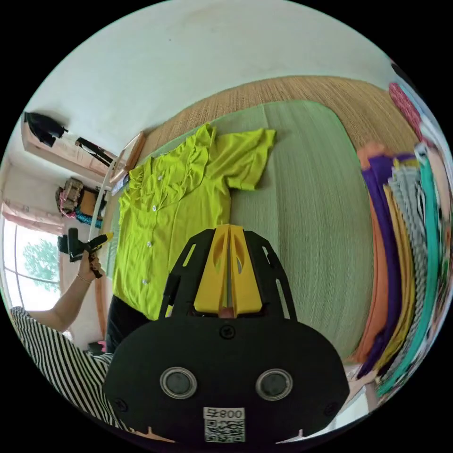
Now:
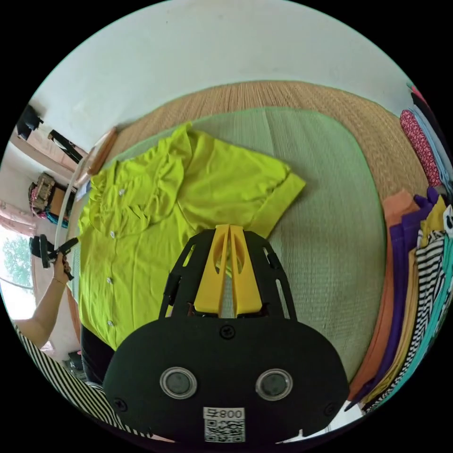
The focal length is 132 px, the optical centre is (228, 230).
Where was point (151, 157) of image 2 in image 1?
[181, 150]
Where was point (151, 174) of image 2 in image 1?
[184, 161]
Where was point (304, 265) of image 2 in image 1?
[294, 205]
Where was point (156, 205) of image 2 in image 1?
[190, 179]
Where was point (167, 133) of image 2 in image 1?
[191, 132]
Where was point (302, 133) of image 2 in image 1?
[291, 119]
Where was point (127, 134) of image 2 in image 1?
[155, 136]
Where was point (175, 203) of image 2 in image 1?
[204, 177]
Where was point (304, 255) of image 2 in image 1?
[293, 197]
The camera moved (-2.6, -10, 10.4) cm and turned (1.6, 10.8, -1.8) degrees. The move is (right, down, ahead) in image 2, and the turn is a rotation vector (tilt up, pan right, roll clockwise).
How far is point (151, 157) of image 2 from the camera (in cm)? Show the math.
In image 1: (181, 150)
Lens distortion: too large to triangulate
Estimated depth ≈ 34.4 cm
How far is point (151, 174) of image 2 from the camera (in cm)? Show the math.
In image 1: (184, 161)
Lens distortion: too large to triangulate
Estimated depth ≈ 31.0 cm
